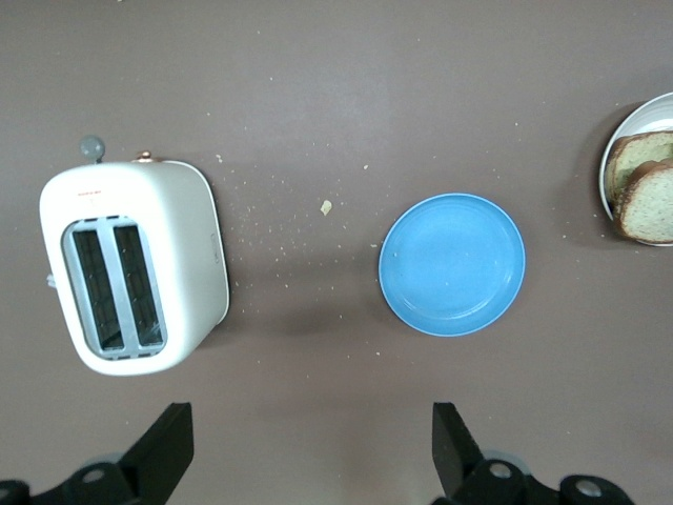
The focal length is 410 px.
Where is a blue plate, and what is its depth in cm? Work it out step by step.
Position in the image: (452, 262)
Edges: (379, 265), (524, 265)
Span in pixels = 524 - 379 = 145 px
Actual span: about 19.7 cm
Depth = focal length * actual span / span in pixels = 410 * 19.7 / 145 = 55.7 cm
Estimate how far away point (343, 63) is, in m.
0.516
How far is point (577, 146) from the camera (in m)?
0.540
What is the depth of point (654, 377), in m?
0.610
